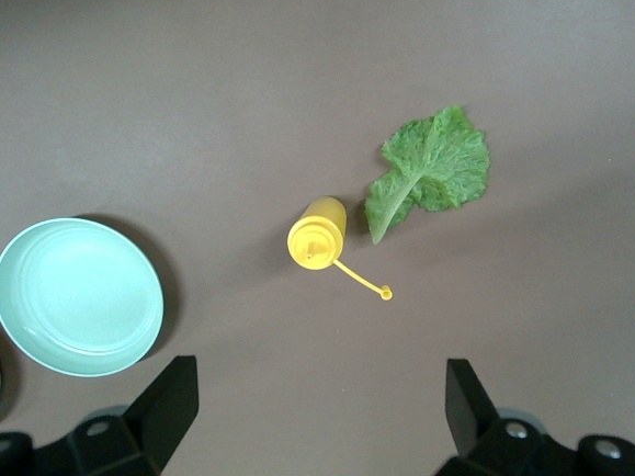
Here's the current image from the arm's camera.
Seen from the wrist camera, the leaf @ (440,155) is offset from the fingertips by 110 millimeters to the right.
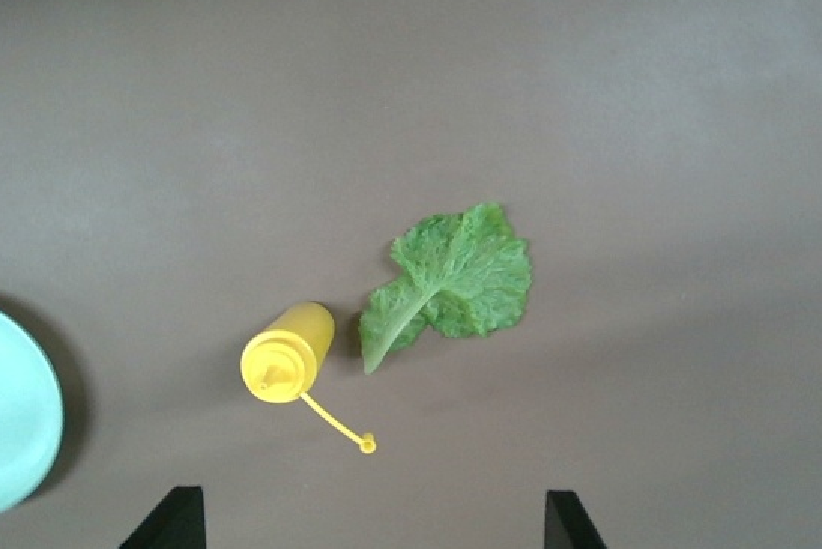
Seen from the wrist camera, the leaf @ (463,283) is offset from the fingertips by 52 millimeters to the right.
